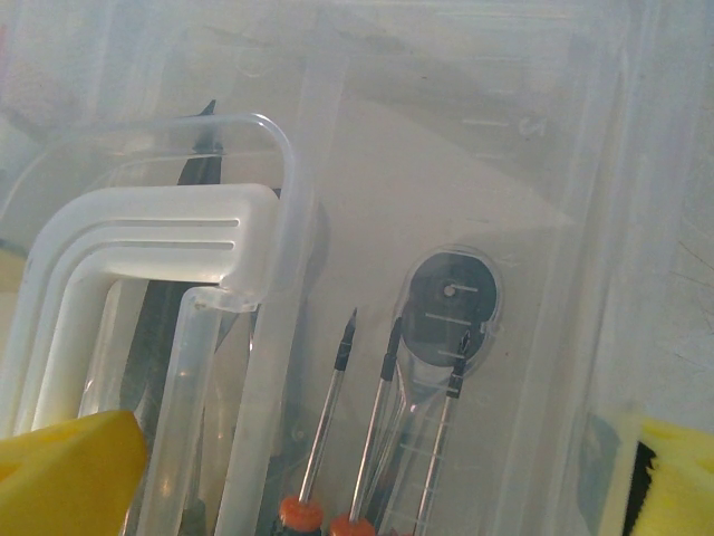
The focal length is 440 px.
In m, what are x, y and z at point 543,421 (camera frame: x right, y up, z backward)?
(0.075, -0.059, -0.170)

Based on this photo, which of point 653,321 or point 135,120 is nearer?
point 653,321

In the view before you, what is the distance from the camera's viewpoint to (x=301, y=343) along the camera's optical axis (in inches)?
7.94

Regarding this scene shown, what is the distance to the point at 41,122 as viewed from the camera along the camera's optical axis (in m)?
0.255

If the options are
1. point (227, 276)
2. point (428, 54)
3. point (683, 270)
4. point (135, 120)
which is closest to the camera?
point (227, 276)

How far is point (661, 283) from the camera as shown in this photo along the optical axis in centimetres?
16.3

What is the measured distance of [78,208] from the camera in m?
0.107

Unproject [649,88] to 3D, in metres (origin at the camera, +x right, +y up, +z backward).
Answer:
(0.117, 0.071, -0.170)

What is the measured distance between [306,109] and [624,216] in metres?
0.145

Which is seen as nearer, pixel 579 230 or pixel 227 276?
pixel 227 276

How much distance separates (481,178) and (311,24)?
0.113m

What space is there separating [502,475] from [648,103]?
157 millimetres

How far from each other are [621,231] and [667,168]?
0.098 feet

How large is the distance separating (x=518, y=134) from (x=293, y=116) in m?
0.103

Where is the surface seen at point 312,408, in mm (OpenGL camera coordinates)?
(-17, -62, -197)

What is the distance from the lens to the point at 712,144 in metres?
0.163

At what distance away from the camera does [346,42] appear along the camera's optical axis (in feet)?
0.677

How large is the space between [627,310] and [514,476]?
0.254 ft

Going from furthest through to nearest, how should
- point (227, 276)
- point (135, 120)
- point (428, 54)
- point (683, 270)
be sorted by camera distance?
point (135, 120) → point (428, 54) → point (683, 270) → point (227, 276)

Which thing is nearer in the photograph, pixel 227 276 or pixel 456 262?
pixel 227 276

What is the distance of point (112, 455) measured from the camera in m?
0.077

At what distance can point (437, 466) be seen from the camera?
0.590 ft

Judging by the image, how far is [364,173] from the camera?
0.199m
